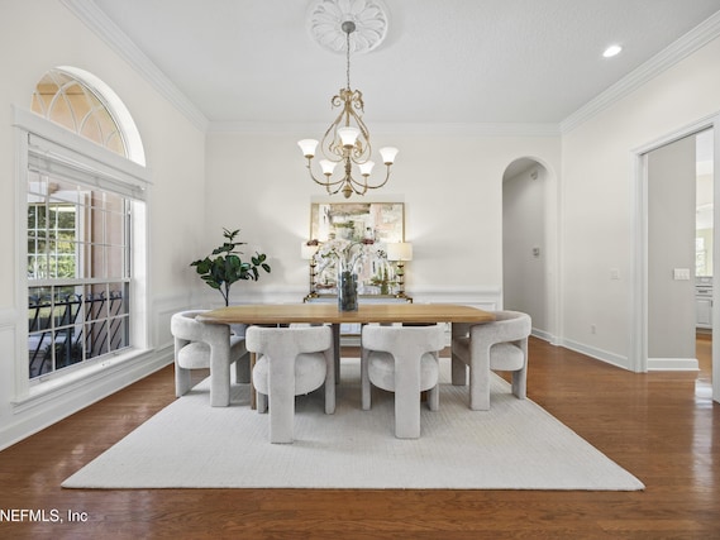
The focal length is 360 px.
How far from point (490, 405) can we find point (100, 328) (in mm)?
3553

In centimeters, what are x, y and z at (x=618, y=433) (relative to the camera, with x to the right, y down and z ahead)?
(169, 107, 240)

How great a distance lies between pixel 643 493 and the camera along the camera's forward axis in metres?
1.75

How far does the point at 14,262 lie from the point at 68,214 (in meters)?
0.85

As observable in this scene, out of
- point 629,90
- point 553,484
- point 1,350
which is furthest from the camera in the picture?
point 629,90

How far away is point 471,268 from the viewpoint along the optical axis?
5148 mm

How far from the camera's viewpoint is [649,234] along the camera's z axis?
13.0 feet

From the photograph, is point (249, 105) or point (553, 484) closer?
point (553, 484)

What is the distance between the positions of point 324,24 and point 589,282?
4.16 meters

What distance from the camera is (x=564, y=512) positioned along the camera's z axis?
1617 millimetres

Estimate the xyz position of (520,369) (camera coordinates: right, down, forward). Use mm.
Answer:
(1305, 812, 2967)

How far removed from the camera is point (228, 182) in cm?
509

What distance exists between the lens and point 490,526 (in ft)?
5.00

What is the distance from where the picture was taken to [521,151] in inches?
203

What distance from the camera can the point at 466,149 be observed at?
5.16 metres

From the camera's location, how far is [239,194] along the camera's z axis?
5.10m

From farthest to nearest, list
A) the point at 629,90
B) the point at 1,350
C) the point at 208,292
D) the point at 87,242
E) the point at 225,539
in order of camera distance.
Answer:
the point at 208,292 → the point at 629,90 → the point at 87,242 → the point at 1,350 → the point at 225,539

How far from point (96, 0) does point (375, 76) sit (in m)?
2.42

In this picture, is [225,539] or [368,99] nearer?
[225,539]

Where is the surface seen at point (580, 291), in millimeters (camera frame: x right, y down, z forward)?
(2851, 277, 4743)

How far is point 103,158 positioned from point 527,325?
370 cm

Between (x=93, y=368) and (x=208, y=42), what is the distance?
9.81 feet

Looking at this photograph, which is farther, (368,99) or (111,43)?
(368,99)
